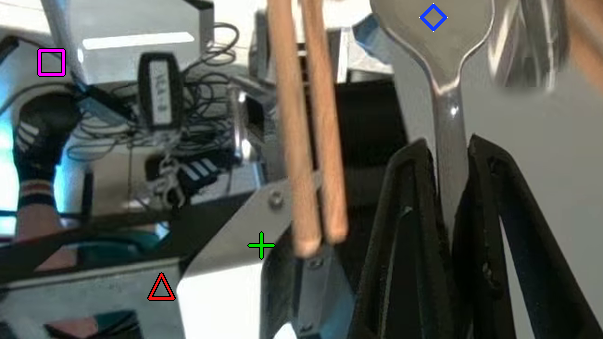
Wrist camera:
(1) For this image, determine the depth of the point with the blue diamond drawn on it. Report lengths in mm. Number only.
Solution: 131
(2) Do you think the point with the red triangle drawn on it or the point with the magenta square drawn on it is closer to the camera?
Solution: point with the red triangle drawn on it
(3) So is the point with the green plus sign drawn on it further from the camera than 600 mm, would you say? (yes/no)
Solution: no
